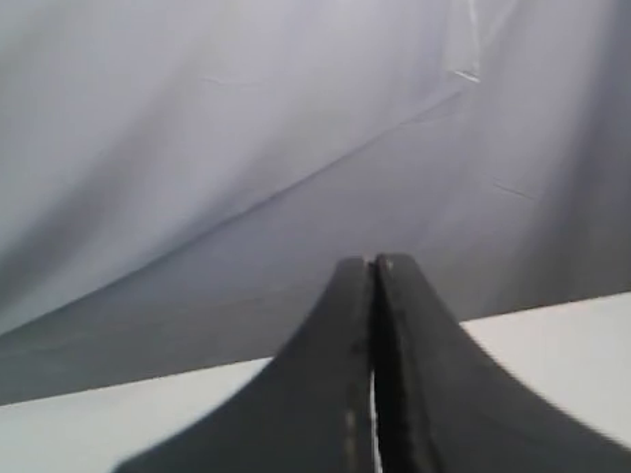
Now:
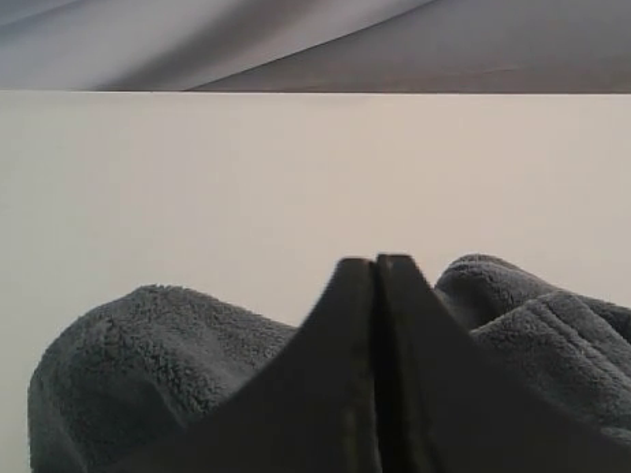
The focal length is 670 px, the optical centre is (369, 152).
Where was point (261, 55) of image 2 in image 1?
[10, 320]
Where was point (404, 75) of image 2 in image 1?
[175, 313]
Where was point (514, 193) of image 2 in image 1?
out of view
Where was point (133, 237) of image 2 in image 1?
out of view
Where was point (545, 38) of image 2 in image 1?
[307, 257]
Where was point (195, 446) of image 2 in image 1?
on the gripper
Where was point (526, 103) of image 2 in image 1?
hidden
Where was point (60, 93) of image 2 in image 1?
out of view
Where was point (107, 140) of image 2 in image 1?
out of view
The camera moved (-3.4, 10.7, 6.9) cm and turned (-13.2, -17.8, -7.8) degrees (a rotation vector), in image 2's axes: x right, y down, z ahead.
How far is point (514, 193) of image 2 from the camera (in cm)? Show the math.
Match in image 1: out of view, so can't triangulate
Estimated depth ≈ 53.0 cm
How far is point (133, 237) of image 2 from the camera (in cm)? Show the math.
Match in image 1: out of view, so can't triangulate
Estimated depth ≈ 48.4 cm
